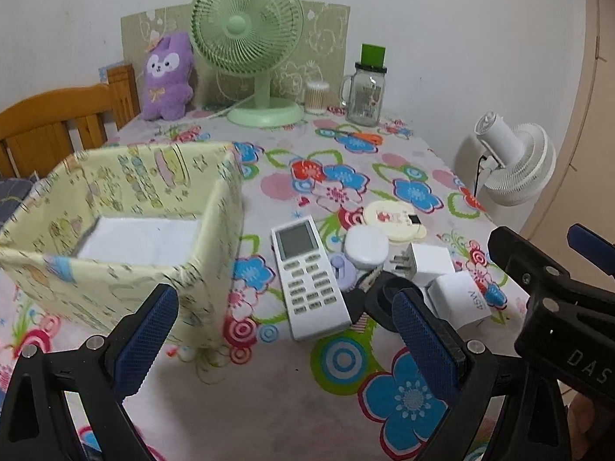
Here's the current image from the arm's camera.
To get the yellow patterned fabric box at (159, 254) out of the picture by the shortest sideways route, do I slide it right or left? Left.
If a cloth is pulled across the picture starting from the right edge, which gets covered first: the green desk fan at (254, 49) or the cream bear-shaped disc at (394, 220)? The cream bear-shaped disc.
Turning the picture 90 degrees clockwise into portrait, which half would hold the yellow patterned fabric box at (159, 254), the bottom or top? Top.
First claim: the white remote at (308, 281) is not nearer the camera than the cotton swab jar at (317, 96). Second claim: the cotton swab jar at (317, 96) is not nearer the camera than the white remote at (308, 281). Which is accurate, the second claim or the first claim? The second claim.
Suppose the length of the white remote at (308, 281) minus the length of the purple plush at (168, 76) came out below zero. Must something have gone wrong? No.
Going left to right through the image, is the cotton swab jar at (317, 96) the first of the purple plush at (168, 76) and the cotton swab jar at (317, 96) you would count? No.
